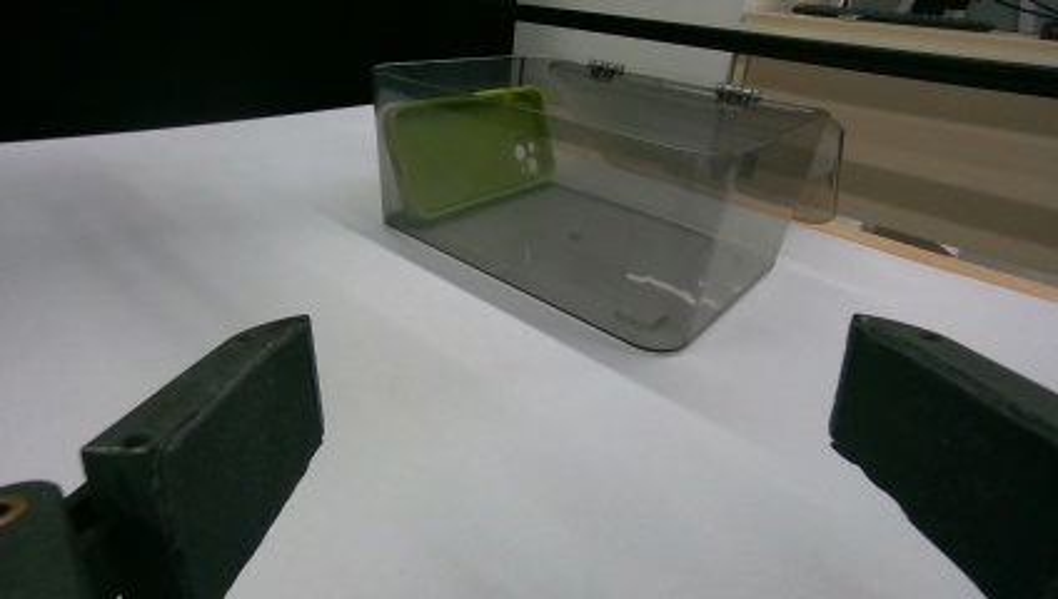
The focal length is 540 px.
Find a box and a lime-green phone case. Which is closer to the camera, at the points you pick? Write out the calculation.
Box: pixel (612, 183), depth ≈ 23.6 cm
Lime-green phone case: pixel (472, 155), depth ≈ 28.5 cm
Compare the depths: 23.6 < 28.5
Closer: box
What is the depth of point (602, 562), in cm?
16.3
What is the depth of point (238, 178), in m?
0.419
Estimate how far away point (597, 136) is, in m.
0.231
